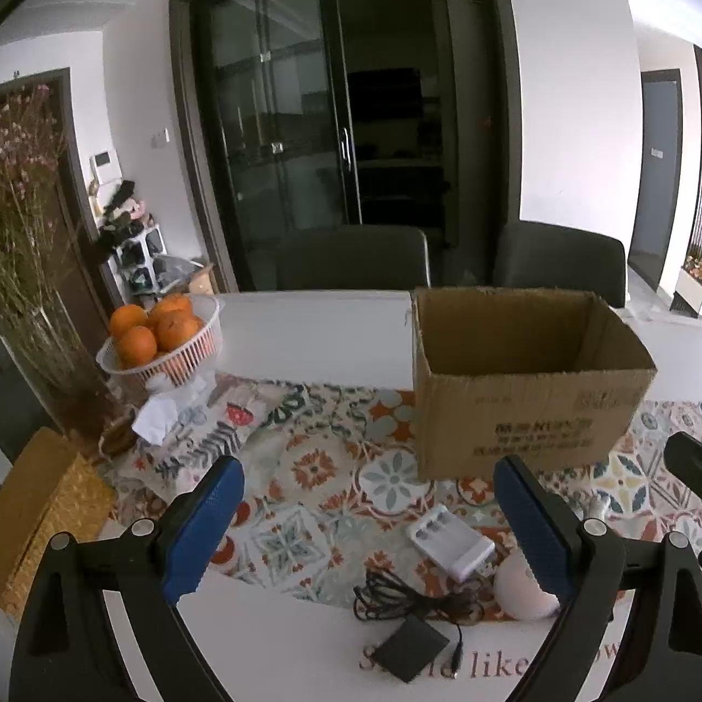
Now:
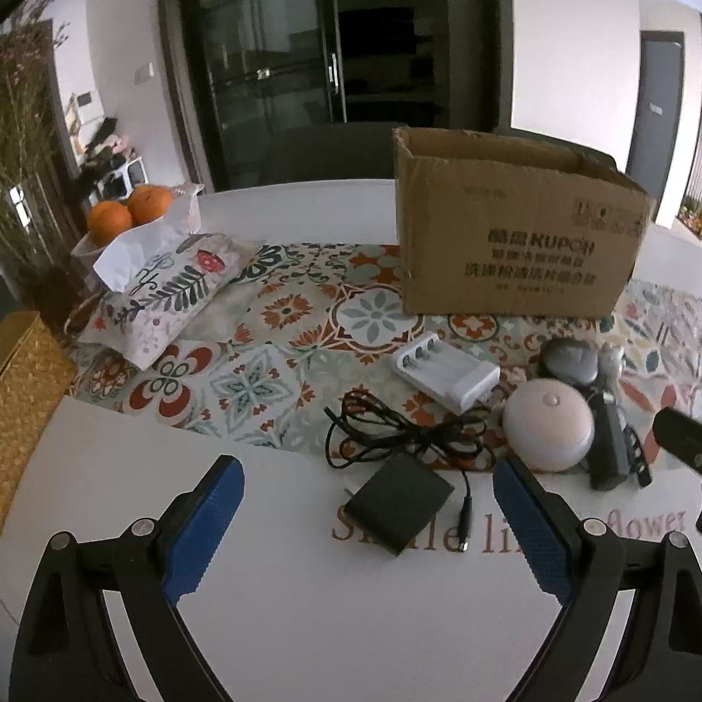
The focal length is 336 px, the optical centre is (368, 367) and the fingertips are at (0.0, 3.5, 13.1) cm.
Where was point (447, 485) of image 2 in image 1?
[444, 639]
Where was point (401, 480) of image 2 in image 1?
[410, 639]
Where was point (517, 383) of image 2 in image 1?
[510, 548]
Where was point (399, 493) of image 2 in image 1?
[408, 647]
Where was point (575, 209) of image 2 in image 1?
[577, 400]
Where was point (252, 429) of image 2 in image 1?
[293, 584]
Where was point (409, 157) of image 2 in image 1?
[428, 374]
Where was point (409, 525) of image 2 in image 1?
[415, 667]
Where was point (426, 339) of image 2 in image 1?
[436, 512]
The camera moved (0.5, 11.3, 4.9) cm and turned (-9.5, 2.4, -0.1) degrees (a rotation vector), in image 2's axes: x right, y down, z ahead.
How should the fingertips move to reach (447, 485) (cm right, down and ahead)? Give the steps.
Match in image 1: (444, 639)
Lens distortion: too large to triangulate
Depth by eye ≈ 18.1 cm
Right of the camera ≈ 4.5 cm
Down from the camera ≈ 6.8 cm
Offset = (right, down, depth) - fingertips = (4.5, 6.8, 18.1) - (0.0, 3.5, 13.1) = (4.5, 3.3, 5.0) cm
Between the fingers? no
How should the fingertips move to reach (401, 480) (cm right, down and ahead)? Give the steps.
Match in image 1: (410, 639)
Lens distortion: too large to triangulate
Depth by eye ≈ 18.2 cm
Right of the camera ≈ 1.9 cm
Down from the camera ≈ 6.4 cm
Offset = (right, down, depth) - fingertips = (1.9, 6.4, 18.2) - (0.0, 3.5, 13.1) = (1.9, 2.9, 5.1) cm
Between the fingers? no
